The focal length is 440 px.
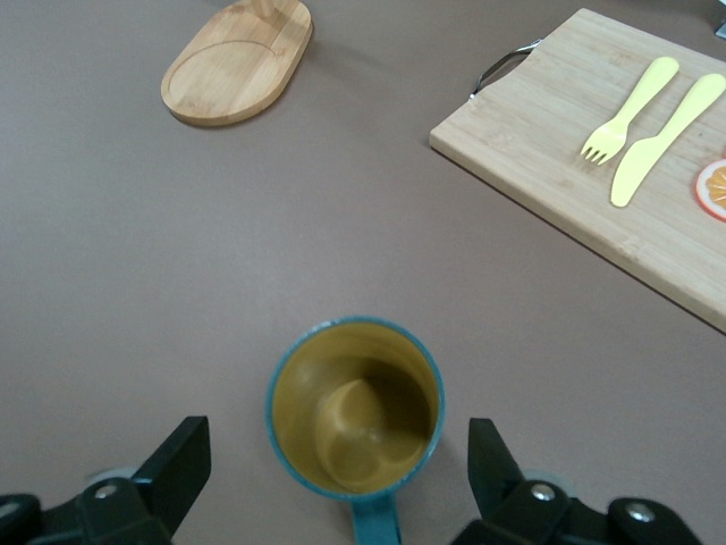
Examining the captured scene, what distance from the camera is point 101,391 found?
1.043 ft

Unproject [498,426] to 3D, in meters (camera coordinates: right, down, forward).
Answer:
(0.085, 0.095, 0.281)

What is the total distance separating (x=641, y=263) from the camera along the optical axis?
0.310m

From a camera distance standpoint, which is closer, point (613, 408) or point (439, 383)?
point (439, 383)

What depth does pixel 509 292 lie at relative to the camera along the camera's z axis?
325mm

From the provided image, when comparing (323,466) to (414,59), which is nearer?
(323,466)

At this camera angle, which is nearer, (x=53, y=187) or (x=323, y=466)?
(x=323, y=466)

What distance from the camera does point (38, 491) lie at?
0.288m

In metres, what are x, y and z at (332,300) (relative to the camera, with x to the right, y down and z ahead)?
(-0.026, 0.017, 0.336)

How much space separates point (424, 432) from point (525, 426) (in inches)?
2.54

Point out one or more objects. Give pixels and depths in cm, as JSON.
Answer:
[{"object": "cup", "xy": [355, 409], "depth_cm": 29.3}]

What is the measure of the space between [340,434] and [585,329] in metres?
0.183

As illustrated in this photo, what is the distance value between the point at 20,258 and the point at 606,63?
564mm

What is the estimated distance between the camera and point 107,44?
535 mm

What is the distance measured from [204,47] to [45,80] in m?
0.196

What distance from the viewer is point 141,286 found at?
35.8 cm

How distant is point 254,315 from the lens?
0.336m

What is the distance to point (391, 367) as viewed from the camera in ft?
0.901
